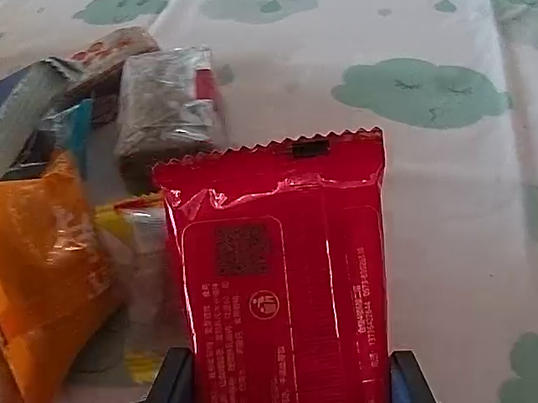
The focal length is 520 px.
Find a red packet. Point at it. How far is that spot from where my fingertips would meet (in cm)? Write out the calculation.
Where the fingertips would meet: at (292, 370), depth ≈ 12.9 cm
Red packet: at (274, 230), depth ≈ 12.2 cm
Ahead = object depth - fingertip depth = 12.2 - 12.9 = -0.7 cm
Right of the fingertips ≈ -0.4 cm
Down from the fingertips ≈ -3.6 cm
Straight-line distance = √(ahead² + right² + down²) = √((-0.7)² + (-0.4)² + (-3.6)²) = 3.7 cm
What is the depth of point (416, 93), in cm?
20.1
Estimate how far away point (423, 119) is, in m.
0.19
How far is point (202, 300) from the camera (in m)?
0.12
